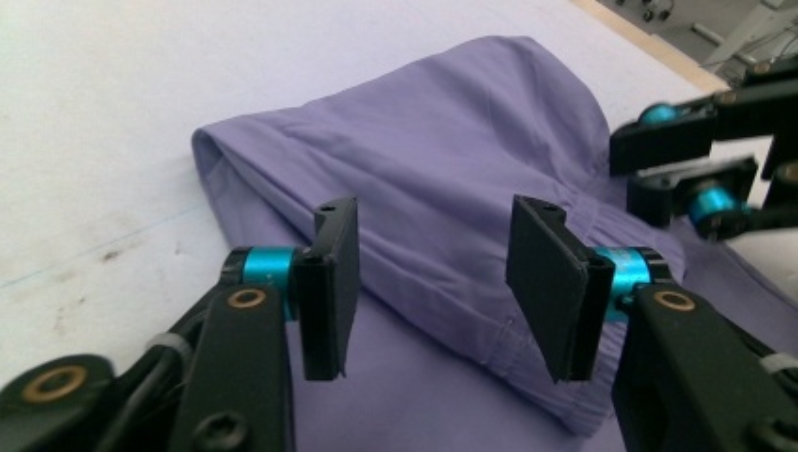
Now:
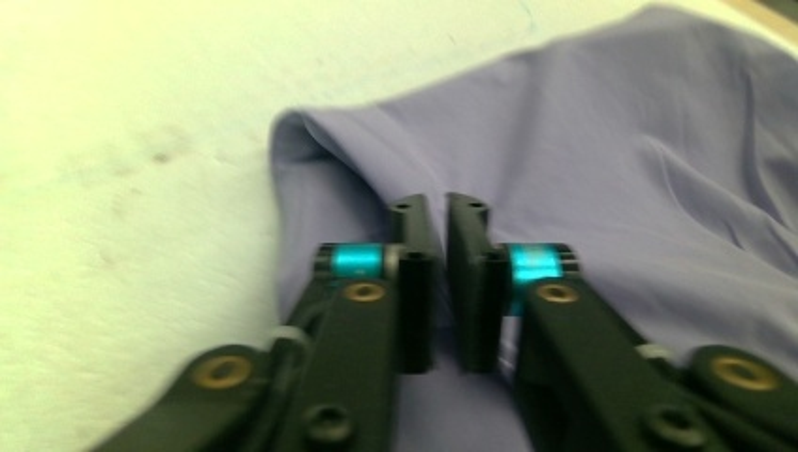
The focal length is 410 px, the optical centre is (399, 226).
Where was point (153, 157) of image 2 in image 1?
[101, 256]
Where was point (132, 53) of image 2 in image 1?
[70, 127]
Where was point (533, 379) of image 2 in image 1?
on the gripper
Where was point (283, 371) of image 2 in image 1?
on the gripper
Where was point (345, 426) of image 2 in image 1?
on the gripper
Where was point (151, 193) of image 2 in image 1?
[99, 300]
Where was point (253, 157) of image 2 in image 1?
[214, 246]
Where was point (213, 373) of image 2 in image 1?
on the gripper
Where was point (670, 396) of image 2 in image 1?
on the gripper
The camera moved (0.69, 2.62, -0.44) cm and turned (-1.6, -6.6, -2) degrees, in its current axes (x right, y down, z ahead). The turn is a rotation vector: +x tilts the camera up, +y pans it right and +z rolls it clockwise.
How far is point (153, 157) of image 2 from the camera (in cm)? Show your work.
In image 1: (101, 256)
Lens distortion: small
Corrected for the turn = (101, 256) rotated by (1.6, 6.6, 2) degrees = (168, 234)
Disparity in y = 234 - 157 = 77 px
Pixels from centre = 234 - 226 = 8 px
Depth = (focal length * move down - pixels from centre * move ahead) / disparity = (410 * 2.62 - 8 * (-0.44)) / 77 = (1074.2 - (-3.52)) / 77 = 1077.72 / 77 = 14.0 cm
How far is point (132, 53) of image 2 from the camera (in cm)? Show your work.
In image 1: (70, 127)
Lens distortion: small
Corrected for the turn = (70, 127) rotated by (1.6, 6.6, 2) degrees = (143, 113)
Disparity in y = 113 - 53 = 60 px
Pixels from centre = 113 - 226 = -113 px
Depth = (focal length * move down - pixels from centre * move ahead) / disparity = (410 * 2.62 - (-113) * (-0.44)) / 60 = (1074.2 - 49.72) / 60 = 1024.48 / 60 = 17.1 cm
